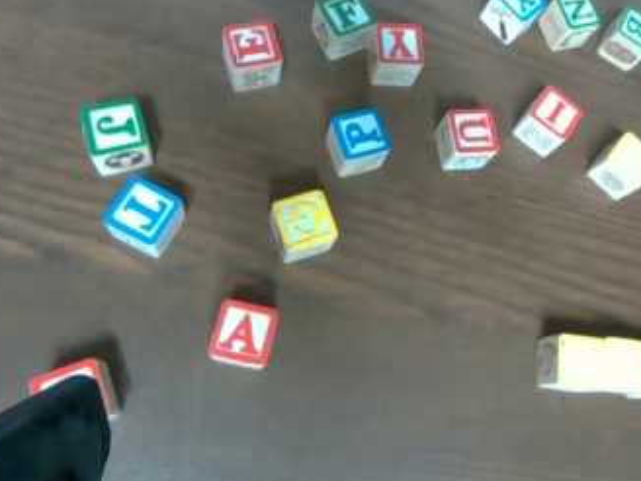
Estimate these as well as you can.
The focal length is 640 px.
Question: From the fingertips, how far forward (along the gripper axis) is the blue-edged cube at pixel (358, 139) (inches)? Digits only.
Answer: 11.3

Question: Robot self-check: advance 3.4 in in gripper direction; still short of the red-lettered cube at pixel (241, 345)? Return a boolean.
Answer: True

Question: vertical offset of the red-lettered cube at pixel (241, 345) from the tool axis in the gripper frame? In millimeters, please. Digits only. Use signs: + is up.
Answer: -146

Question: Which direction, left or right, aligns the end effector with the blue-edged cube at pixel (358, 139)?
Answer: left

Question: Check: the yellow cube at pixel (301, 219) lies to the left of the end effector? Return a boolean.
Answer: True

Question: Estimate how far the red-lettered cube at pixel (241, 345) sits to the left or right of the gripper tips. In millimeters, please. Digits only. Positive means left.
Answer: 89

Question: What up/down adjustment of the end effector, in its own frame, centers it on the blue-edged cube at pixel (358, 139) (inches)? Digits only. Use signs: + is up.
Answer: -2.8

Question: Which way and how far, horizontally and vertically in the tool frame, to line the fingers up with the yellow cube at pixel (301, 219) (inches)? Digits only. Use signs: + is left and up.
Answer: 2.4, -4.0

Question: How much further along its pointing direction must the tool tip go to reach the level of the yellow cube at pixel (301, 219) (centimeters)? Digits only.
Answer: 24.4

